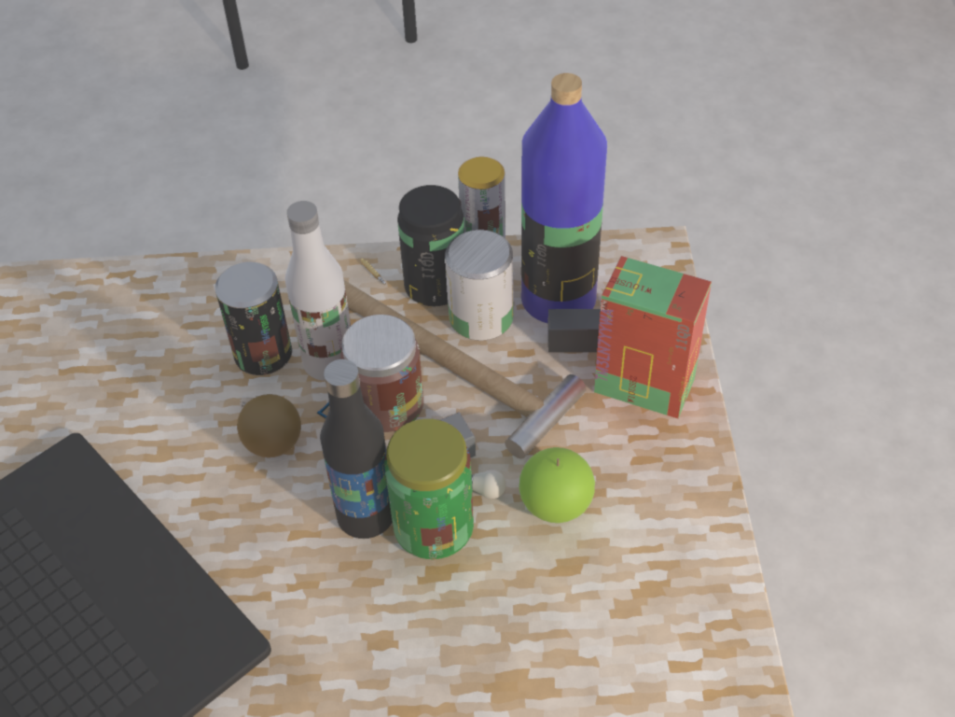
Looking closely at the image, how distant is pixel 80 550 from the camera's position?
49.09 inches

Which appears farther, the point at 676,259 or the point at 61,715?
the point at 676,259

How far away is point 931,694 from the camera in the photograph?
180.5 centimetres

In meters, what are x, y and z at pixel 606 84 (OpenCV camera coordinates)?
(0.278, -0.590, 2.697)

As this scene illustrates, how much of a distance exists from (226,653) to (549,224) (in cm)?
53.9

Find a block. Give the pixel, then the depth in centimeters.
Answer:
(573, 330), 137.8 centimeters

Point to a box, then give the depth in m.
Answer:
(650, 335), 1.263 m

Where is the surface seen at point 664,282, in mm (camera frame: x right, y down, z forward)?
(188, -76, 1256)

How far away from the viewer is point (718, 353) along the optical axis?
221.6 centimetres

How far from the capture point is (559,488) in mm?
1217

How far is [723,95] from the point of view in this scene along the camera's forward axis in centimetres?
266.3

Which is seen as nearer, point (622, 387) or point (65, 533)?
point (65, 533)

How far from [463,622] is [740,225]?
55.81 inches

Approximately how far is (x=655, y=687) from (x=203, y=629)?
42.8 cm

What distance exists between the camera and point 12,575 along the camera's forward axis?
123.0 centimetres

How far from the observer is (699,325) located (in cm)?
127.4

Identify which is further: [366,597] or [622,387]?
[622,387]

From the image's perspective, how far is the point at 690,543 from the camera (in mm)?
1248

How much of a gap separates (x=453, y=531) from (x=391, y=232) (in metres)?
1.293
